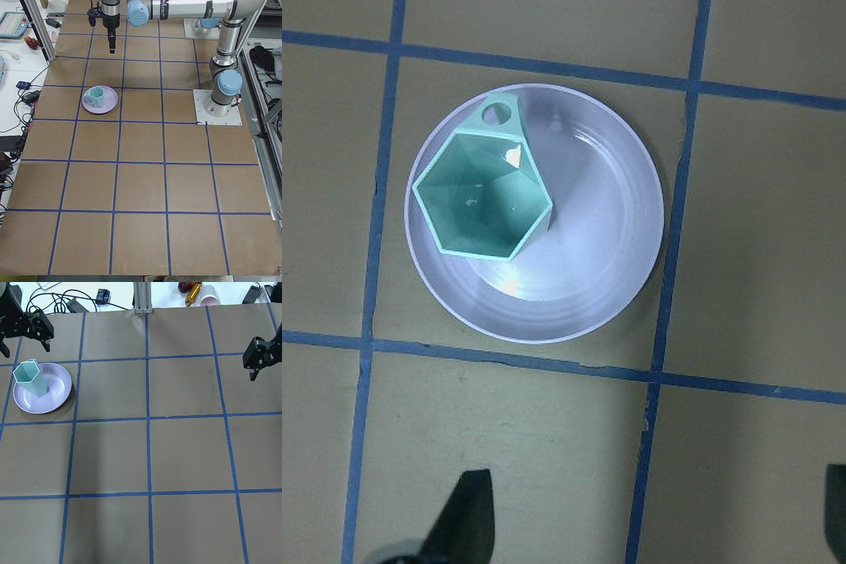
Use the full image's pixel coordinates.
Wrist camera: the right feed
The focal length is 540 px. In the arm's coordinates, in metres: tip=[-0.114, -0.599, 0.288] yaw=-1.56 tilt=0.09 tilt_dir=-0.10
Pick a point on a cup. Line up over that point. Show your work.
Cup: pixel (482, 194)
Spot straight below the gripper: (627, 343)
Gap right in the picture ≈ -0.116 m
Gap up in the picture ≈ 0.125 m
Picture right, in the arm's axes = (cos(yaw), sin(yaw)) = (cos(-1.56), sin(-1.56)) = (0.011, -1.000)
Picture up, in the arm's axes = (-sin(yaw), cos(yaw)) = (1.000, 0.011)
Move = gap right · picture right + gap up · picture up = -0.116 · (0.011, -1.000) + 0.125 · (1.000, 0.011) = (0.124, 0.117) m
Target = tip + move = (-0.114, -0.599) + (0.124, 0.117) = (0.010, -0.482) m
Length of the move = √(0.124² + 0.117²) = 0.170 m
Lined up before the move (within 0.02 m)? 0.170 ≥ 0.02, so no
